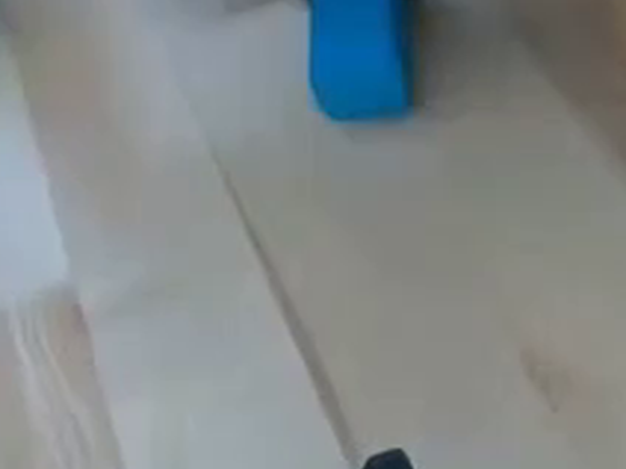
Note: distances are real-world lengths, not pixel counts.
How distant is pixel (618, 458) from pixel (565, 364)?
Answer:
Approximately 2.6 cm
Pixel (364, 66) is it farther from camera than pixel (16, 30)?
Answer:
No
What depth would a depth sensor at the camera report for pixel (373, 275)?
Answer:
Approximately 23.4 cm
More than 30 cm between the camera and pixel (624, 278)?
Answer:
No
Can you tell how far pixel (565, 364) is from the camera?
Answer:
Approximately 20.5 cm
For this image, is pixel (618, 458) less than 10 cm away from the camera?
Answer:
No
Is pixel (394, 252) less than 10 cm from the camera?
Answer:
No
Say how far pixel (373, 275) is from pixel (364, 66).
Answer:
Approximately 6.0 cm
